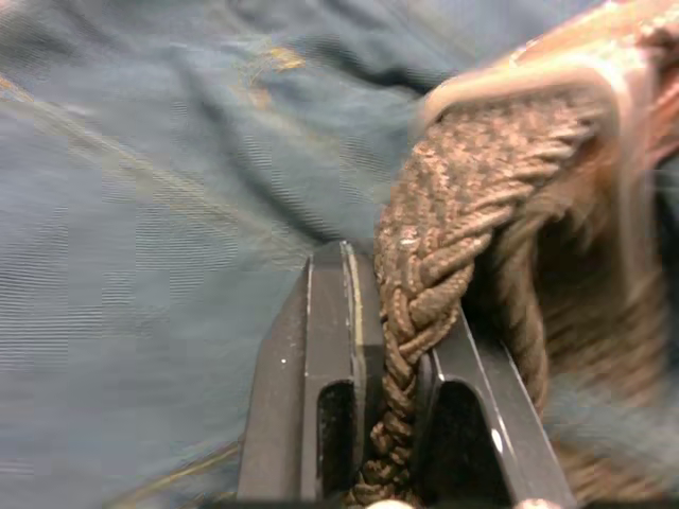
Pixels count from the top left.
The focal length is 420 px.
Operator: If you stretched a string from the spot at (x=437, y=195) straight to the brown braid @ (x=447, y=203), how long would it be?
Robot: approx. 3 mm
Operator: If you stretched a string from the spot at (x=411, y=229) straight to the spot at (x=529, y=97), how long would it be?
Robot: approx. 29 mm
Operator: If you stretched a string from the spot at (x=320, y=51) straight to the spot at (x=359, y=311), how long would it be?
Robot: approx. 144 mm
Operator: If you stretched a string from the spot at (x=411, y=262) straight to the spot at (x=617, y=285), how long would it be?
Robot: approx. 48 mm
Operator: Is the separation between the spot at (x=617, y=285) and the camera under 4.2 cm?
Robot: no
